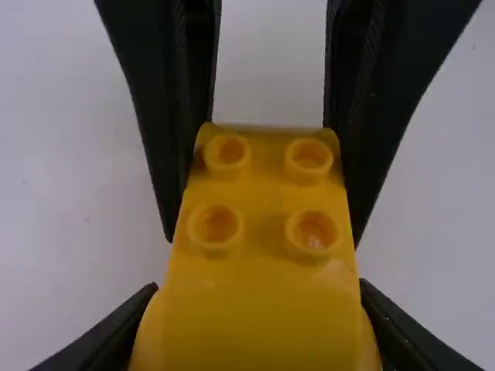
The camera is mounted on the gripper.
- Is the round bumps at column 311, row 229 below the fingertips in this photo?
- No.
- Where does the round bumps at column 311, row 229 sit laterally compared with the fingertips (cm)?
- Approximately 1.0 cm right.
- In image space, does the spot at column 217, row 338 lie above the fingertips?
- No.
